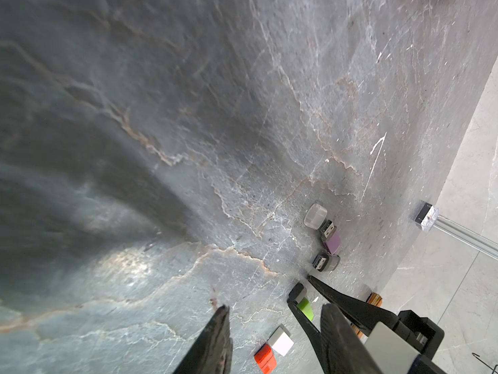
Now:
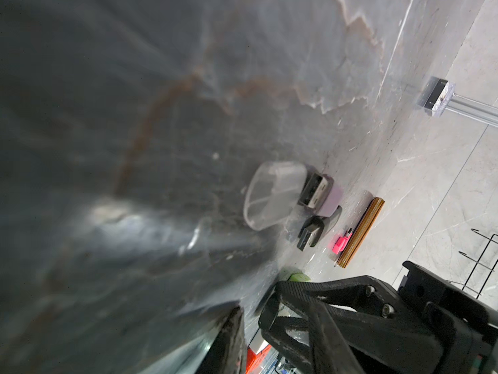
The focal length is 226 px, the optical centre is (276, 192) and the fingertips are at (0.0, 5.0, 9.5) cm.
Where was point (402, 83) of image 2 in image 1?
[380, 195]
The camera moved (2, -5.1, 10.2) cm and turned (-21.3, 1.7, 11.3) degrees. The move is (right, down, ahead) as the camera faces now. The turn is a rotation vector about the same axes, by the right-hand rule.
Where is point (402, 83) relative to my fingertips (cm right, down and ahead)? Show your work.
Match in image 1: (380, 195)
Lens distortion: small
With the camera's turn undone = (380, 195) rotated by (21.3, -1.7, -11.3) degrees = (370, 86)
Parallax in x = 370 − 402 = -32 px
Pixels from centre = 370 − 276 = 94 px
Depth = (focal length × move right − pixels from centre × move ahead) ÷ parallax = (226 × 2 − 94 × 10.2) ÷ (-32) = (452 − 958.8) ÷ (-32) = -506.8 ÷ (-32) = 15.8 cm
Right of the camera ≈ 8.8 cm
Down from the camera ≈ -7.1 cm
Offset = (right, down, depth) − fingertips = (8.8, -7.1, 15.8) − (0.0, 5.0, 9.5) = (8.8, -12.1, 6.3) cm
Between the fingers? no
